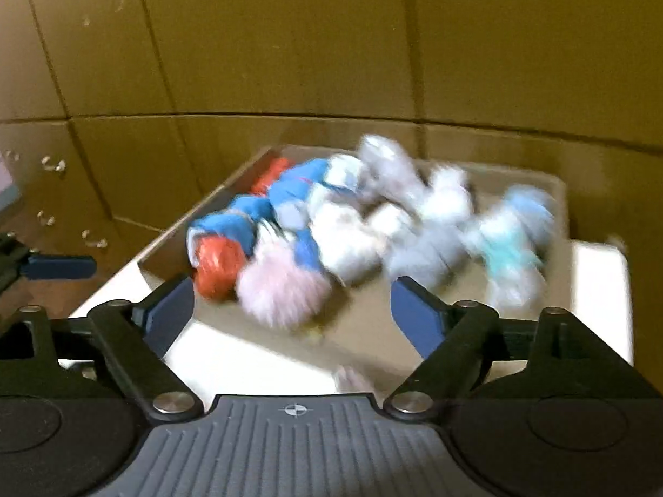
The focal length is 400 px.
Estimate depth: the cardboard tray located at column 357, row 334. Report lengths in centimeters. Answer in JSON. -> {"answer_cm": 27}
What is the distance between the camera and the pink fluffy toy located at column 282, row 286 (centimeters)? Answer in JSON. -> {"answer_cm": 28}
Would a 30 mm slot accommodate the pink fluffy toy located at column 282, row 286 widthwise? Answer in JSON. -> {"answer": false}
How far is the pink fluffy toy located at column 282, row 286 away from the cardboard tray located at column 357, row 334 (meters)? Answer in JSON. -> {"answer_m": 0.06}
